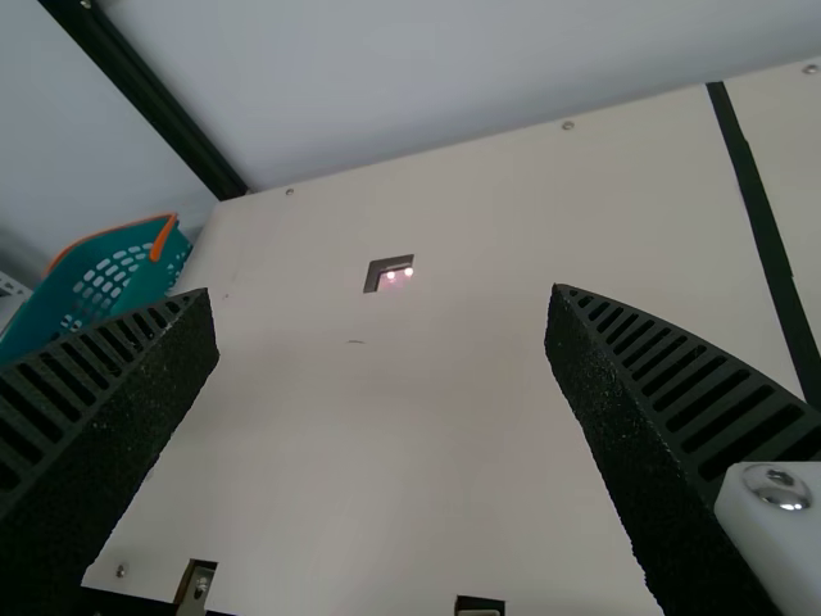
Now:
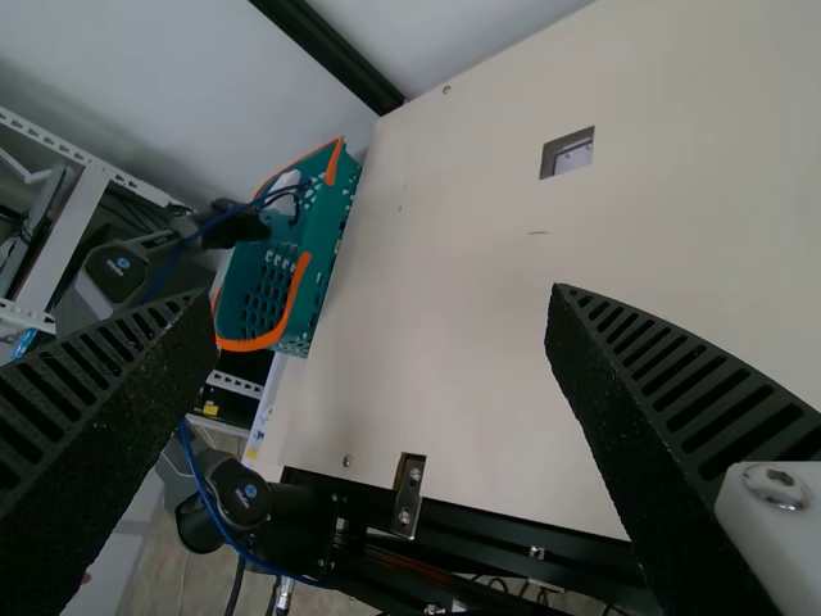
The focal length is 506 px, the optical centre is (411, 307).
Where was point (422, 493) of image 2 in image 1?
[207, 606]
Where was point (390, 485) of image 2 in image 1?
[170, 598]
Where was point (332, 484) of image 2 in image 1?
[98, 600]
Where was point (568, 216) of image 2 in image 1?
[385, 330]
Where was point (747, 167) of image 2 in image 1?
[524, 312]
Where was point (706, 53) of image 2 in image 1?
[502, 215]
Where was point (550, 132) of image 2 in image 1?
[377, 254]
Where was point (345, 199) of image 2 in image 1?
[169, 275]
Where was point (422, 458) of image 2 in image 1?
[213, 566]
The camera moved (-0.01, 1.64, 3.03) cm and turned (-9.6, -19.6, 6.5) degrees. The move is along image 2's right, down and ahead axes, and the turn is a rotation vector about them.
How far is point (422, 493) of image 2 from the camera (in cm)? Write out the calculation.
In image 1: (207, 606)
Lens distortion: small
Without the rotation = (207, 606) rotated by (9.6, 19.6, -6.5) degrees = (423, 496)
Disparity in y = 496 − 493 = 3 px, too small to triangulate
Estimated depth ≈ 50.6 cm
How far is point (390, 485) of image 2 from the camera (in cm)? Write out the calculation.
In image 1: (170, 598)
Lens distortion: small
Without the rotation = (170, 598) rotated by (9.6, 19.6, -6.5) degrees = (393, 488)
Disparity in x = 393 − 390 = 3 px, too small to triangulate
Estimated depth ≈ 53.8 cm
